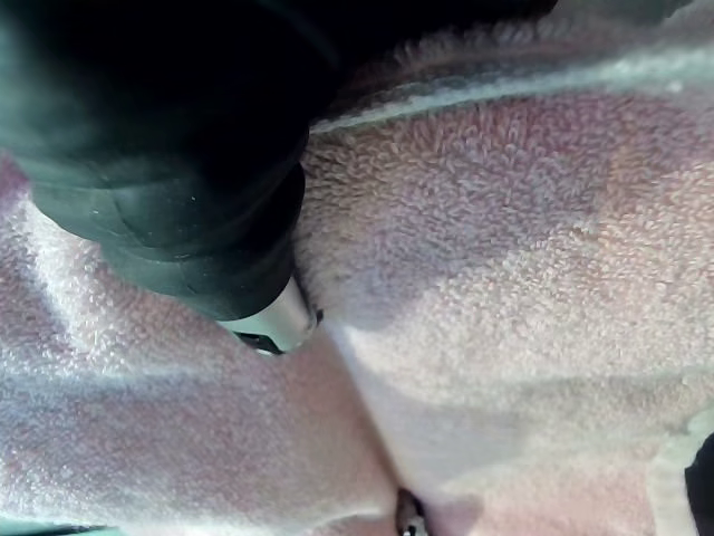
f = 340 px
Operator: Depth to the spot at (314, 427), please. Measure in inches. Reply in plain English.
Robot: 4.9 inches.
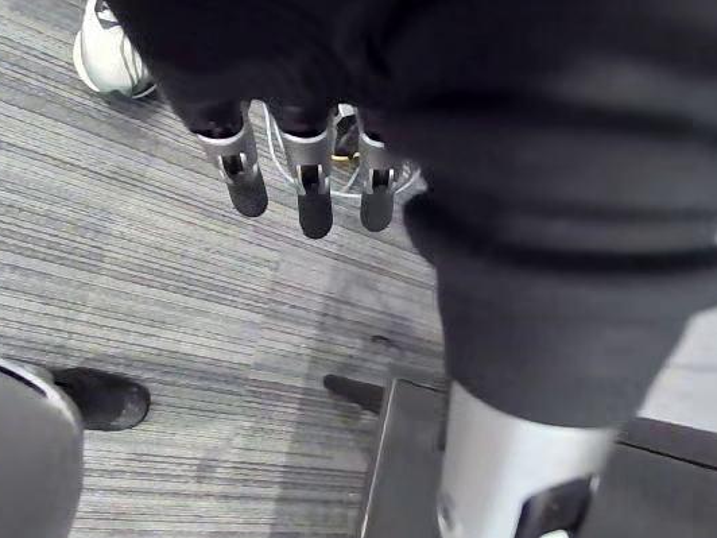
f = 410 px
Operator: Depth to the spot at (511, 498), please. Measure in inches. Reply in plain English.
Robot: 2.7 inches.
